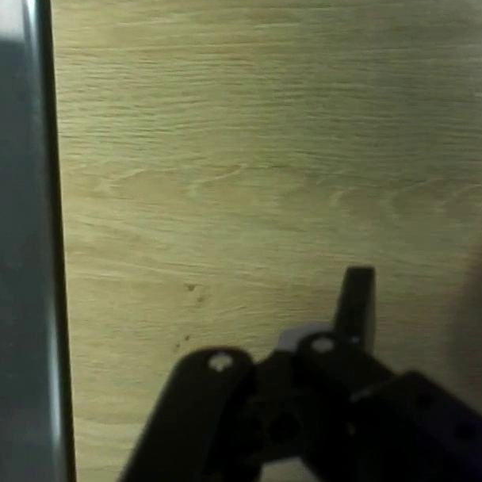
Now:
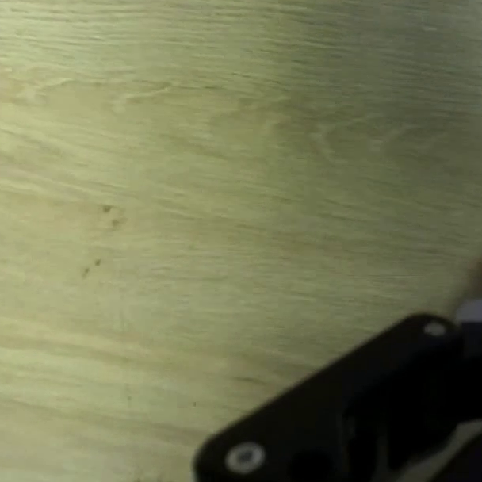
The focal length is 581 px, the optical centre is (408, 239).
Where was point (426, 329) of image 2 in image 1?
on the gripper
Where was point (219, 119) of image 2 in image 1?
[288, 195]
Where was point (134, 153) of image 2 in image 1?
[211, 233]
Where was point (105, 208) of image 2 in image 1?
[189, 287]
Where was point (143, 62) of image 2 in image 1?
[211, 148]
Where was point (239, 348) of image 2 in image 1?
hidden
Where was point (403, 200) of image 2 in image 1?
[468, 255]
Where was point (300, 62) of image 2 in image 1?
[360, 136]
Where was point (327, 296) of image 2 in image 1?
[405, 347]
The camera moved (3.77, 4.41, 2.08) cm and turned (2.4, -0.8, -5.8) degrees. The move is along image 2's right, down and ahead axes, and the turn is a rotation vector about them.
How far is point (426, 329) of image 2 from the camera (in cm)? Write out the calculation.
Match in image 1: it moves with the camera, so can't triangulate
Depth ≈ 11.9 cm
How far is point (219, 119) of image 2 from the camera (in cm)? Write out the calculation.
Match in image 1: (288, 195)
Lens distortion: small
Without the rotation = (288, 195) rotated by (-2.4, 0.8, 5.8) degrees = (301, 208)
Shift in y = 208 - 119 = 89 px
Pixels from centre = 208 - 239 = -31 px
Depth = (focal length * move down - pixels from centre * move ahead) / shift = (581 * 4.41 - (-31) * 2.08) / 89 = (2562.21 - (-64.48)) / 89 = 2626.69 / 89 = 29.5 cm
